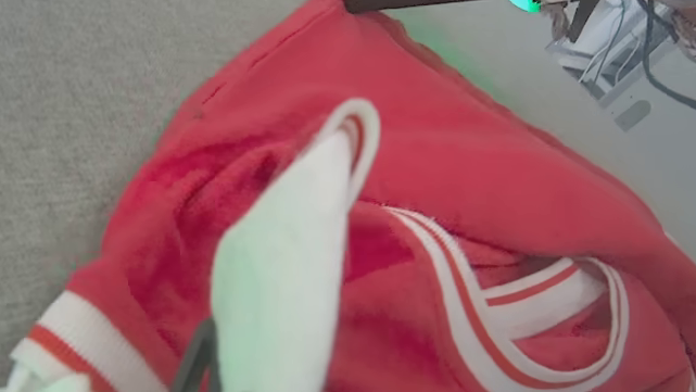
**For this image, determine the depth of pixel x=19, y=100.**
Roughly 14.6 centimeters

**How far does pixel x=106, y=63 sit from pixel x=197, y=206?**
Roughly 6.7 centimeters

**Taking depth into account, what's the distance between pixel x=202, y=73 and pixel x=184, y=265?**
Roughly 9.3 centimeters

